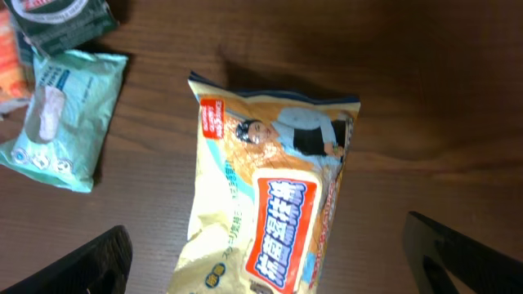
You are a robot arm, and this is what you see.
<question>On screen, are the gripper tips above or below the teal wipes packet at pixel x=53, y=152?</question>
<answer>below</answer>
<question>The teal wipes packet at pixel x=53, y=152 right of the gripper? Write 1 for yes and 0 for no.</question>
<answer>0</answer>
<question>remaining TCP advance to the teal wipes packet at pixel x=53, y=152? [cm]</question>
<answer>11.2</answer>
